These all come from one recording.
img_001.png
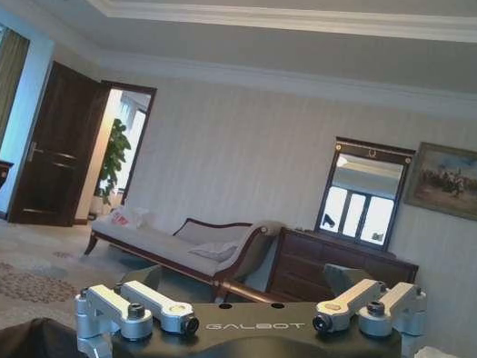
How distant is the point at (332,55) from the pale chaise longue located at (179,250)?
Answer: 8 ft.
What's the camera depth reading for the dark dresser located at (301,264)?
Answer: 11 ft.
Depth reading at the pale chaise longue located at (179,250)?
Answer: 11 ft.
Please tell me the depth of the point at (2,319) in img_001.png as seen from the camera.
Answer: 7 ft.
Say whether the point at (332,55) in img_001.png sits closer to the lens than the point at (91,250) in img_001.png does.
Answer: Yes.
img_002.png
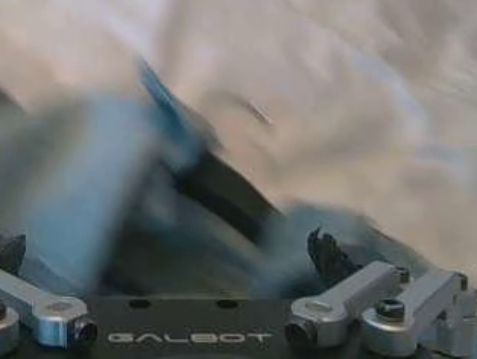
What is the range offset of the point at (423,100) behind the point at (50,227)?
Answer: 1 ft.
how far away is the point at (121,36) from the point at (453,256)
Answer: 1 ft.
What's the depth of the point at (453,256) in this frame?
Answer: 2 ft.
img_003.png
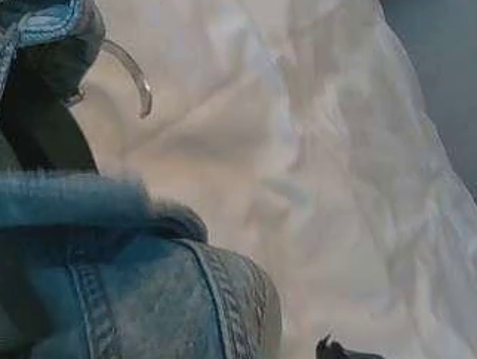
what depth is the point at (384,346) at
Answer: 2 ft.
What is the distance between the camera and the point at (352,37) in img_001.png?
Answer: 10 ft.
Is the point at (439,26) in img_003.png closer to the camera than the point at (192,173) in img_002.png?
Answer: No.
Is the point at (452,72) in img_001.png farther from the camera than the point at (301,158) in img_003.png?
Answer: Yes.
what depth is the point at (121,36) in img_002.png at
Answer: 2 ft.
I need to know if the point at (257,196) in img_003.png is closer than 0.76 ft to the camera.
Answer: No.
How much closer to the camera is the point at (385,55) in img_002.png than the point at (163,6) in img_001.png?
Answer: 9 ft.
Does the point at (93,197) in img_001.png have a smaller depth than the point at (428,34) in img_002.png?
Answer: No.
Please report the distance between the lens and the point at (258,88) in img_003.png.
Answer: 2 ft.
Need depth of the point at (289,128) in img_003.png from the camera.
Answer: 2 ft.
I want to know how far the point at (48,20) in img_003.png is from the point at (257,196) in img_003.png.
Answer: 1 ft.
